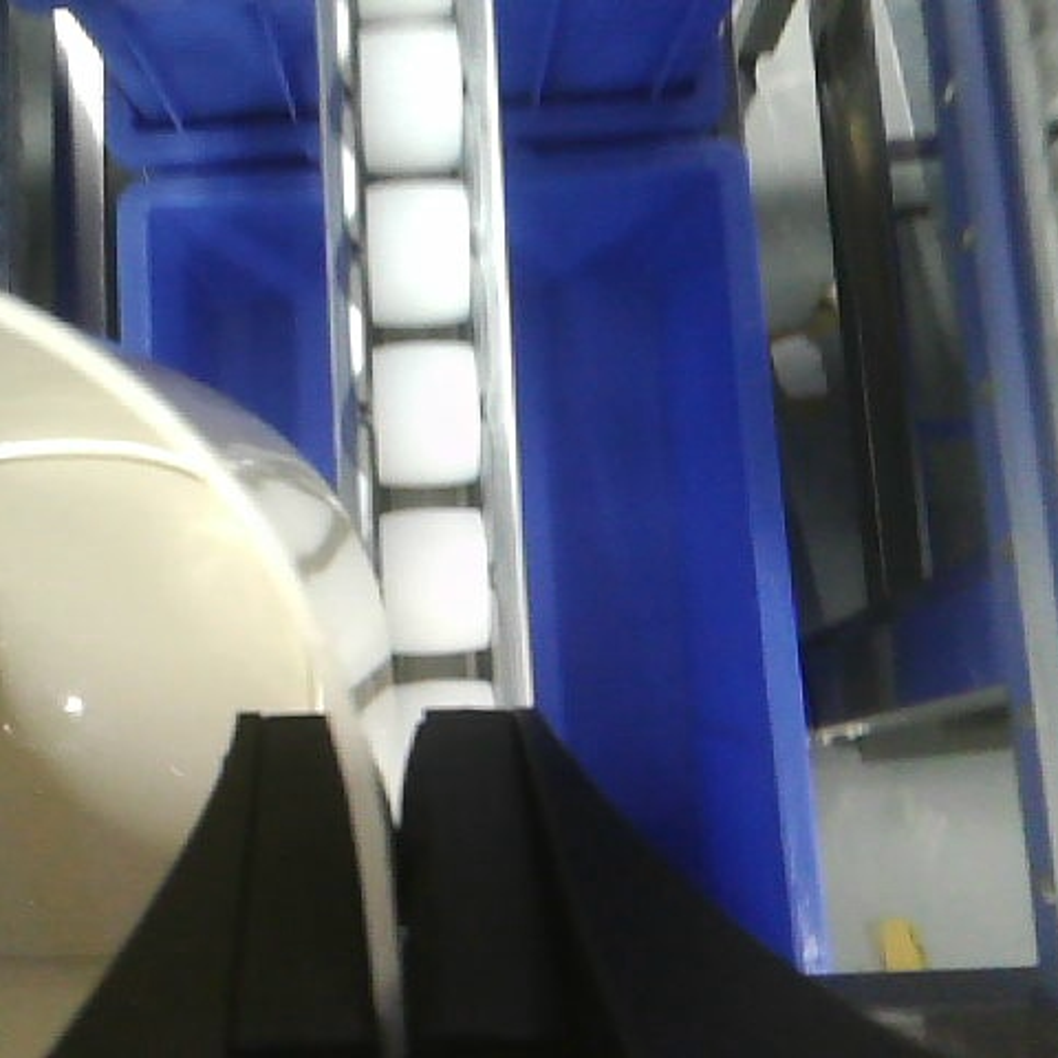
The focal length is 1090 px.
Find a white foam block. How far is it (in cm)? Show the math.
Location: (417, 219)
Endpoints: (416, 182), (422, 326)
Span in pixels = √((422 − 416)² + (326 − 182)²) = 144 px
Physical span ≈ 3.0 cm
Depth = focal length × physical span ÷ span in pixels = 1090 × 3.0 ÷ 144 = 22.7 cm
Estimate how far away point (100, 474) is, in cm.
17.0
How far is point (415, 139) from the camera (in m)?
0.237
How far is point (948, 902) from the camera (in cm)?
97.5
